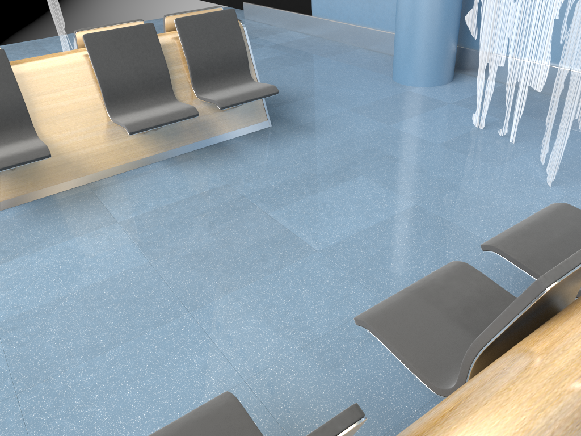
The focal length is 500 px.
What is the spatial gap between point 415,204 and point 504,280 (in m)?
0.77

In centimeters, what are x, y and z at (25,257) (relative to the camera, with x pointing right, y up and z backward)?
(-144, -21, -273)

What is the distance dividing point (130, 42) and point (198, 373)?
2431 millimetres

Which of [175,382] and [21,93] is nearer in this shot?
[175,382]

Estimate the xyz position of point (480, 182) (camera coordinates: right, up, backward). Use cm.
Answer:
(119, 22, -316)

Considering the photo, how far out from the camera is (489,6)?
3472 millimetres

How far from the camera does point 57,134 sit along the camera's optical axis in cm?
331

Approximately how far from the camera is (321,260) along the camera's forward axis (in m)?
2.57

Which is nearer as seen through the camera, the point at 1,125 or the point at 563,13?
the point at 1,125

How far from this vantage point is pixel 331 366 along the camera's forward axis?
77.9 inches

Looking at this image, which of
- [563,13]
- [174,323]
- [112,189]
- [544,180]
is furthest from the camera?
[563,13]

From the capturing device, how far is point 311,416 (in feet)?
5.88

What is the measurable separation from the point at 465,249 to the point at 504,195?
65 cm

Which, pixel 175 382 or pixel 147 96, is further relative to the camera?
pixel 147 96

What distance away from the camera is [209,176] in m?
3.43

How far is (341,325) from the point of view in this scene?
85.4 inches

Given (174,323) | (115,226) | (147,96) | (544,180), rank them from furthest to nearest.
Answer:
(147,96), (544,180), (115,226), (174,323)

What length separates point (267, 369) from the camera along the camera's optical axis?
198cm

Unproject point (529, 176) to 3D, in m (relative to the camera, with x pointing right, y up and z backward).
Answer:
(1.51, 0.26, -3.19)

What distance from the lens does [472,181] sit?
3.17m

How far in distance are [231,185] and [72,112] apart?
117 centimetres

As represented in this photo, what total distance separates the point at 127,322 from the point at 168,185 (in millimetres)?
1286

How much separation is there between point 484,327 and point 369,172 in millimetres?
1876
